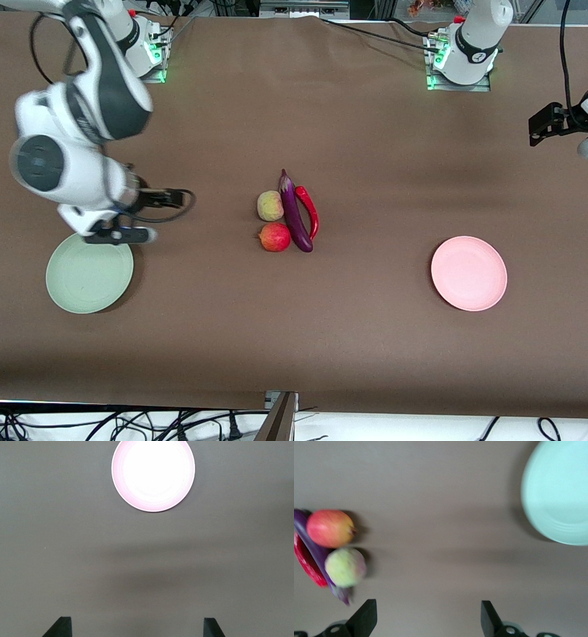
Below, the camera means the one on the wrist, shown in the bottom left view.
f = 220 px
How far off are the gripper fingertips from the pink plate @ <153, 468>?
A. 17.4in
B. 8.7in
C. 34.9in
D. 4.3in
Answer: A
